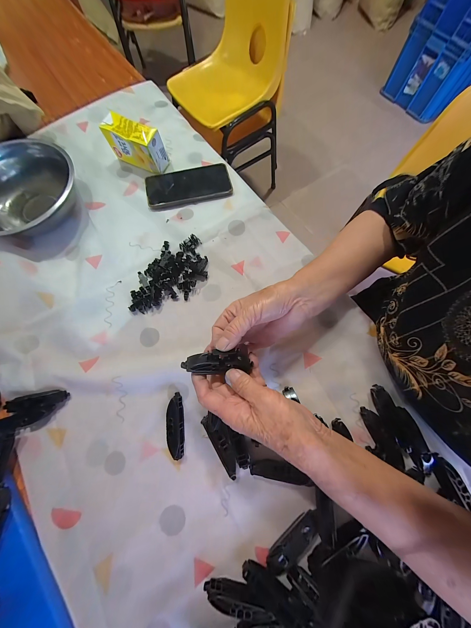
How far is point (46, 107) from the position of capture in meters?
0.495

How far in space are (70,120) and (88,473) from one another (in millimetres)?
682

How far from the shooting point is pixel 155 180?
41.4cm

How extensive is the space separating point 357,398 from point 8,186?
28.07 inches

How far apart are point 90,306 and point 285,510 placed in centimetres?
40.3

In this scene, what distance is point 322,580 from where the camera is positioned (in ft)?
0.774

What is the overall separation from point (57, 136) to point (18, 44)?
45.8 cm

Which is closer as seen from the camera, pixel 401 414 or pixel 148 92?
pixel 401 414

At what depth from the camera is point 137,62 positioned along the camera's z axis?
1.265 meters

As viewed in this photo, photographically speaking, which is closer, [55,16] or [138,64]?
[55,16]

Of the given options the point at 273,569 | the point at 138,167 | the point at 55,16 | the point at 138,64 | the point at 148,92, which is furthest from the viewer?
the point at 138,64

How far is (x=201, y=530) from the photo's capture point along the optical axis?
0.863 feet

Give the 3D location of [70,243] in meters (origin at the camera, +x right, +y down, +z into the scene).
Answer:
(-0.302, -0.130, 0.384)

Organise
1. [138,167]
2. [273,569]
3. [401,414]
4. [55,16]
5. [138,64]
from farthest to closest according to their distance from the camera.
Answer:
[138,64]
[55,16]
[138,167]
[401,414]
[273,569]

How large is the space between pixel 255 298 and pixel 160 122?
19.21 inches

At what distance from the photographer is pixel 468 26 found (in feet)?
2.952

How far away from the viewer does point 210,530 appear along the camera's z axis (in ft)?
0.859

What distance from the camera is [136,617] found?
23.7 centimetres

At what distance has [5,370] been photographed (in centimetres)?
30.9

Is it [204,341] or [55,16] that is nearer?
[204,341]

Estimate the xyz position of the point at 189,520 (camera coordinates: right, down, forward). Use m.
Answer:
(-0.058, 0.263, 0.267)

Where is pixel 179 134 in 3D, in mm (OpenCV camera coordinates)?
(-121, -389, 456)

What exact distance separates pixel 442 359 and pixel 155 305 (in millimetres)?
378
